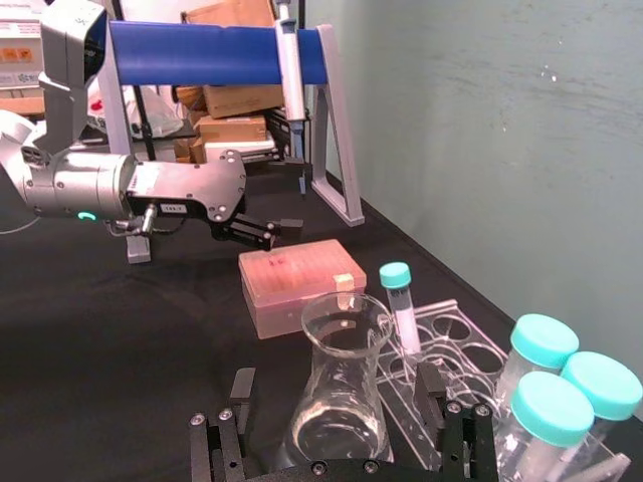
Report the depth value at the rack at (452, 346). In mm, please.
About 340 millimetres
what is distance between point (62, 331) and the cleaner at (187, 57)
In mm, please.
Not in frame
What's the z-distance of the flask from the camera (mm)?
About 207 millimetres
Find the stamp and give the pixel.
Stamp not visible
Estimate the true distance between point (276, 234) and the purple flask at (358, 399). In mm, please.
No purple flask visible
